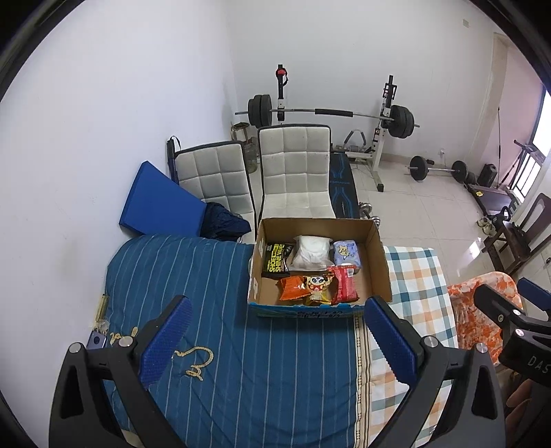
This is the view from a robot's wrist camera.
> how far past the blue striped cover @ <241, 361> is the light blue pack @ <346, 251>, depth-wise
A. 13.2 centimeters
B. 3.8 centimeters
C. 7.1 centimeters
A
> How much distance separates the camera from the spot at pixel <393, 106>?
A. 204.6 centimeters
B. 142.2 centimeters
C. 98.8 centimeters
B
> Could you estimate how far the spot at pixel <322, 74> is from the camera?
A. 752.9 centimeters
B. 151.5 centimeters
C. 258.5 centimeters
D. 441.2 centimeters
B
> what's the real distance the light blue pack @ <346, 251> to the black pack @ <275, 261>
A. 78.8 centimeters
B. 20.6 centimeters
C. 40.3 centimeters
B
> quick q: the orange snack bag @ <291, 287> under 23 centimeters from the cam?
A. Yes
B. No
B
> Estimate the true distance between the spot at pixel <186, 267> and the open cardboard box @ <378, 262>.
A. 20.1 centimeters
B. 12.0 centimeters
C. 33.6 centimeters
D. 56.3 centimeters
D
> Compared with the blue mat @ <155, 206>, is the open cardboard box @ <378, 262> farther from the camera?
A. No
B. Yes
A
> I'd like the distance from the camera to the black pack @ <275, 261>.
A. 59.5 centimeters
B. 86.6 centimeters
A
